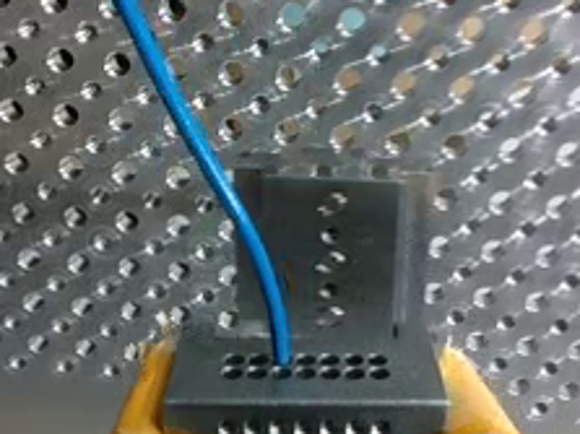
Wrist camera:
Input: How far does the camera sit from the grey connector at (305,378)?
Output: 12.8cm
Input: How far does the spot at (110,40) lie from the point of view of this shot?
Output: 27.4cm
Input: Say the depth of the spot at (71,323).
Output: 32.3cm
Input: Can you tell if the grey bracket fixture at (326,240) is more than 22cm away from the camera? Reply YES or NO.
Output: NO
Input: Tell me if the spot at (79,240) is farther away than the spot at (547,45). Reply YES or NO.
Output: YES
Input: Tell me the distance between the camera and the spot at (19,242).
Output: 30.9cm
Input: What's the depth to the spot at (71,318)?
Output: 32.2cm
